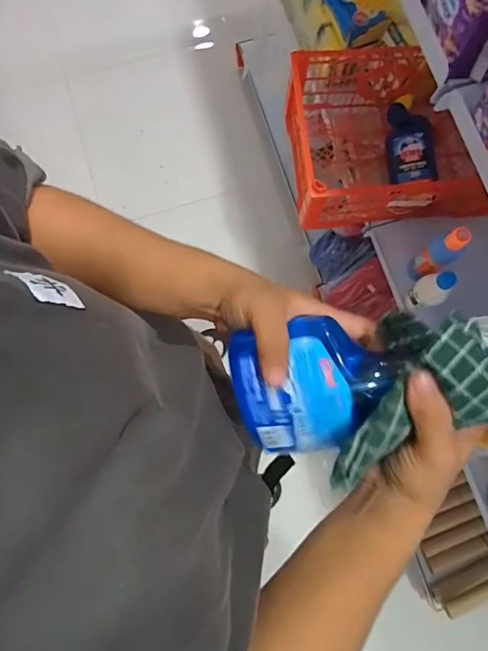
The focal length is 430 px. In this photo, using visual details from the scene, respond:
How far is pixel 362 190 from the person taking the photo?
70.4cm

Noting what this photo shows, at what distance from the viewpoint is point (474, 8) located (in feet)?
1.339

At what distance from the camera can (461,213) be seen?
0.806 meters

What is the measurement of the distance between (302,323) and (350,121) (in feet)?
2.444

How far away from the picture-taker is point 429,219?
840mm

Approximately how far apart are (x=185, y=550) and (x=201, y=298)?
0.176m

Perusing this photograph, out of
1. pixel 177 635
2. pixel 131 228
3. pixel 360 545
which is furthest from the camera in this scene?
pixel 131 228

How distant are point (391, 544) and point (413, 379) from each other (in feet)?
0.391

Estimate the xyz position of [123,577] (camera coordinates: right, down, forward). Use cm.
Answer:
(-4.9, 10.4, 19.0)

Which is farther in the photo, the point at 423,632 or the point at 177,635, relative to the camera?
the point at 423,632

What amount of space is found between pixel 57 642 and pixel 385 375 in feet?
0.713

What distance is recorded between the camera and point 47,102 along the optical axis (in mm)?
1483

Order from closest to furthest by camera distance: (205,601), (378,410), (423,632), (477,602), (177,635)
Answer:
(177,635)
(205,601)
(378,410)
(477,602)
(423,632)

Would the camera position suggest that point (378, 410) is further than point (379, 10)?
No

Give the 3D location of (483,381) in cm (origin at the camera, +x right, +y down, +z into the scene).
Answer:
(13.6, 3.1, 23.9)

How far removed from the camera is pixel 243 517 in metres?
0.328

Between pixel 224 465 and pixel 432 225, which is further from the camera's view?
pixel 432 225

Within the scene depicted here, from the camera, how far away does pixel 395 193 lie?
72.0cm

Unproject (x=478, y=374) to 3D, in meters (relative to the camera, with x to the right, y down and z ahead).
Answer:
(0.133, 0.027, 0.238)

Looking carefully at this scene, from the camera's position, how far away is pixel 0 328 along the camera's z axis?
195mm

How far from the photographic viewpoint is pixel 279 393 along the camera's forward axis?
297mm

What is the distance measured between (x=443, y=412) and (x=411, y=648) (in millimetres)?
1918

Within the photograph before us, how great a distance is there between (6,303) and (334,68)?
79.9 centimetres
